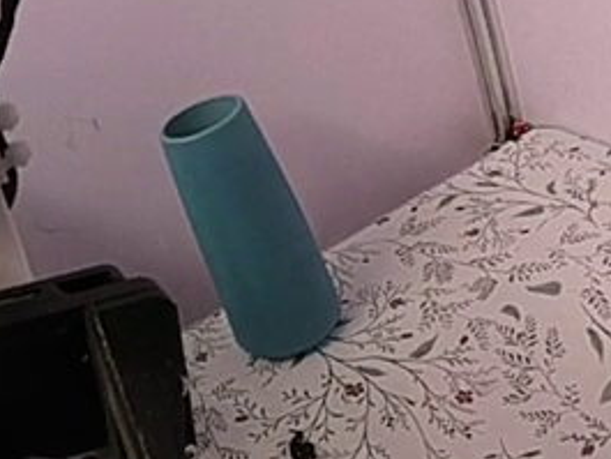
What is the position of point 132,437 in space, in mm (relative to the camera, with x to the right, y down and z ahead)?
(-36, 44, 158)

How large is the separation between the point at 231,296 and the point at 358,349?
114 millimetres

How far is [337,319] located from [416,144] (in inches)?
11.55

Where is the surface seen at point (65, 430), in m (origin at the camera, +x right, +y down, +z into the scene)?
(-0.061, 0.051, 0.189)

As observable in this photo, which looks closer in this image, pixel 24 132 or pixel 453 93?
pixel 24 132

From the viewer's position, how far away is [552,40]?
0.798 metres

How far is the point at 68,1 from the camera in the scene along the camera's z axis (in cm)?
66.4

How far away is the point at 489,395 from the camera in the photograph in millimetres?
560

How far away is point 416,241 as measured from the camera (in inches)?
29.82

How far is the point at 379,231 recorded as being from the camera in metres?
0.792

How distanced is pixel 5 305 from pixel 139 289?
35 millimetres

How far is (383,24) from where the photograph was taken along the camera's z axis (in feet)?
2.699

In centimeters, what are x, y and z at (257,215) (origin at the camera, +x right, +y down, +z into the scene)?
(-3.7, -1.0, 60.2)

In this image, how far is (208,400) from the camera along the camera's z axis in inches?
25.55

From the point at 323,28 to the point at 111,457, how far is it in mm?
655

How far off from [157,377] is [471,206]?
2.115 ft

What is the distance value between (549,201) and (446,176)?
198 millimetres

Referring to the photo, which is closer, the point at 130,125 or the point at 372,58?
the point at 130,125

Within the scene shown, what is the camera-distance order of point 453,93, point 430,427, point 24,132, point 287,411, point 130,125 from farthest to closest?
point 453,93, point 130,125, point 24,132, point 287,411, point 430,427

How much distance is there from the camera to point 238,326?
66.0 cm

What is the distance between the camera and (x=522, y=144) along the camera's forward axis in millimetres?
852

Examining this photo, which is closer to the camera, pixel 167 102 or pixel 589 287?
pixel 589 287

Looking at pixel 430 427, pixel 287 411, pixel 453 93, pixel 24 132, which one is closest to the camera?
pixel 430 427
